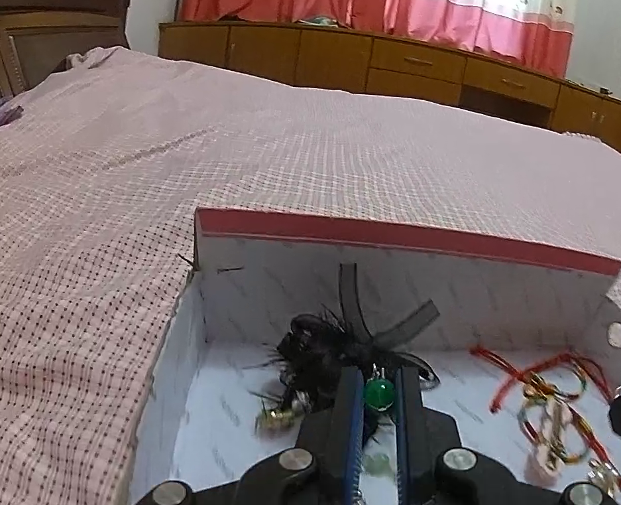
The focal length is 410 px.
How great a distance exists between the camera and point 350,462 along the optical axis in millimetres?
76

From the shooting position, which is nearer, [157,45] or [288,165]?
[288,165]

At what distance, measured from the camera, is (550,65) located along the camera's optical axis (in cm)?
203.3

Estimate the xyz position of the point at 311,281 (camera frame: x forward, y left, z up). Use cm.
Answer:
(22.5, -0.1, -1.6)

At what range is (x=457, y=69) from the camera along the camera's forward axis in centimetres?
194.8

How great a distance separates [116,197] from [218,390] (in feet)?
0.94

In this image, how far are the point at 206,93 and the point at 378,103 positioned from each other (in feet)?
1.44

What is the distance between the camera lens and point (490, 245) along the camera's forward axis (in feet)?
0.71

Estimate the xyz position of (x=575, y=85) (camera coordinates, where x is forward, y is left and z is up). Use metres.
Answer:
(1.870, -1.497, 1.020)

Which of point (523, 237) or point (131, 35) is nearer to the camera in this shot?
point (523, 237)

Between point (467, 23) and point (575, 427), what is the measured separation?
2577mm

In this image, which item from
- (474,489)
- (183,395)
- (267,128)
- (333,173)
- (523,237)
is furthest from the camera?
(267,128)

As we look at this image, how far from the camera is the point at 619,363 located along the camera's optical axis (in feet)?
0.69

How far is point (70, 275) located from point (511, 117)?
7.812 feet

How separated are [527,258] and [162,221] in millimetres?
295

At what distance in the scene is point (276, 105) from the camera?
0.86m

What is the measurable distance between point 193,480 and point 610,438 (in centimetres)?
23.7

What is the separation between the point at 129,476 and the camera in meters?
0.11

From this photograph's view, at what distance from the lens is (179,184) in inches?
17.24

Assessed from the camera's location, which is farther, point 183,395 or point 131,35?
point 131,35

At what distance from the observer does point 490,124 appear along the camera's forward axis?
3.231 feet

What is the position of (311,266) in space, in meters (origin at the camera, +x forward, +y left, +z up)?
(0.221, 0.000, -0.007)

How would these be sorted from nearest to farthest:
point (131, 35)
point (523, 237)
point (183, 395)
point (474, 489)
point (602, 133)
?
point (474, 489)
point (183, 395)
point (523, 237)
point (131, 35)
point (602, 133)
